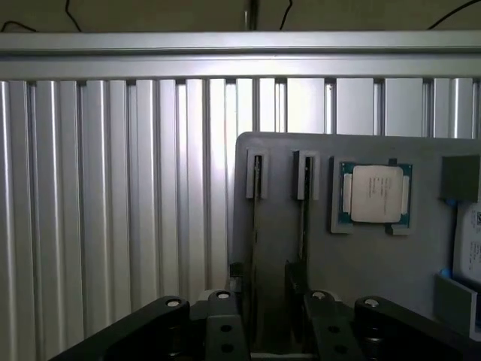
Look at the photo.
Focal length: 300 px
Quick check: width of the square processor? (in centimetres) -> about 5.2 cm
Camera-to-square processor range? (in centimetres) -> about 21.7 cm
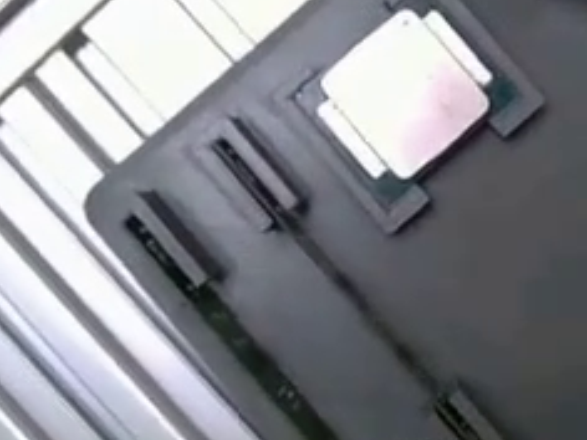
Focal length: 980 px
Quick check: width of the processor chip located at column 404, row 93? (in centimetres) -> about 4.9 cm
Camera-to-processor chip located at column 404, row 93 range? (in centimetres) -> about 30.3 cm
